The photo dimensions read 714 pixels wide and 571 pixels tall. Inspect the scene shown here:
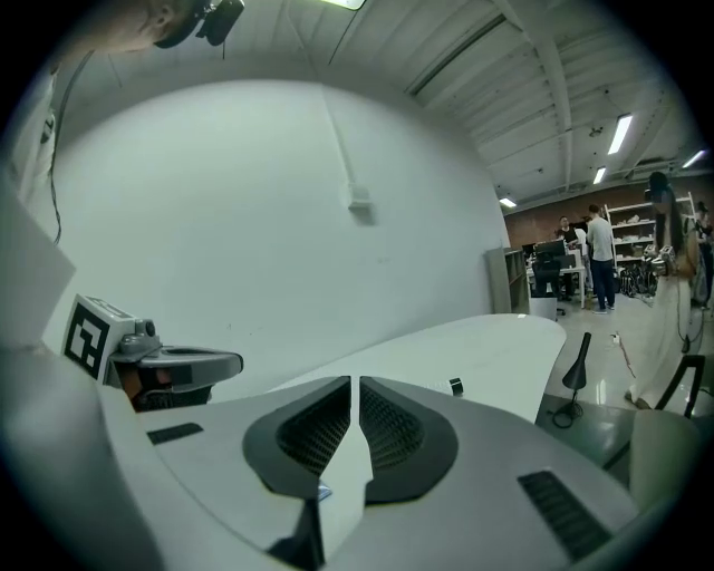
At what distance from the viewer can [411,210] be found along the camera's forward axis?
76.0 centimetres

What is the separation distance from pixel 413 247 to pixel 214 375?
80.6 cm

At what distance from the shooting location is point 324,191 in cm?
57.3

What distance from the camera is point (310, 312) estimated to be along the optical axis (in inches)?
21.36

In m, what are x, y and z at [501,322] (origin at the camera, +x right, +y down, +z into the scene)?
(0.565, 0.116, 0.521)

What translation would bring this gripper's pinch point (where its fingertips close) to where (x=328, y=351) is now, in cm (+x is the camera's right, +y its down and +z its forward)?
(-8.0, 15.3, 45.6)

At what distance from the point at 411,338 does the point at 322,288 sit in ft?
1.256

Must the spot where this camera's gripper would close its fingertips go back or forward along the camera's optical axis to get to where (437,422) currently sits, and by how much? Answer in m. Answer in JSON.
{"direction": "back", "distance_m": 0.053}

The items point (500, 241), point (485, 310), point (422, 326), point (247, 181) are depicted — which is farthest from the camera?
point (500, 241)

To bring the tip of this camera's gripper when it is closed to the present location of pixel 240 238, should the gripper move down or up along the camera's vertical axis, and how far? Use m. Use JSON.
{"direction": "up", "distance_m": 0.221}

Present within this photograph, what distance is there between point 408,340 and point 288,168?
2.565 ft

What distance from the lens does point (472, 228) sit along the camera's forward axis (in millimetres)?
1040

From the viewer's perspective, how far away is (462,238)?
0.958m

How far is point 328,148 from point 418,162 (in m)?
0.574

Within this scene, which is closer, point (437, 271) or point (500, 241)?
point (437, 271)

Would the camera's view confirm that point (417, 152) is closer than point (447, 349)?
No

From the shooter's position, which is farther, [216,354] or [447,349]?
[447,349]

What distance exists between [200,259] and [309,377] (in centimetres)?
49.2

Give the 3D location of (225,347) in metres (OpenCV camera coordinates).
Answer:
(-0.383, 0.165, 0.423)

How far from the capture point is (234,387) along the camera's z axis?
1.384 ft

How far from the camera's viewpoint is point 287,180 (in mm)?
513

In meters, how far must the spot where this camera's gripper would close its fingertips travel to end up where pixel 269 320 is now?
0.457

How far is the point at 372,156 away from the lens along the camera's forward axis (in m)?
0.676

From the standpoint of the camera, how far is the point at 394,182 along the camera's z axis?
72.3 cm

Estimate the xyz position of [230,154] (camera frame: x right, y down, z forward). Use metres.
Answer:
(-0.439, -0.492, 0.419)

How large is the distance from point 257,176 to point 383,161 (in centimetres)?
58.7

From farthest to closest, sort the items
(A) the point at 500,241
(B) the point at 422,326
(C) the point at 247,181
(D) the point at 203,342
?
(A) the point at 500,241, (B) the point at 422,326, (C) the point at 247,181, (D) the point at 203,342
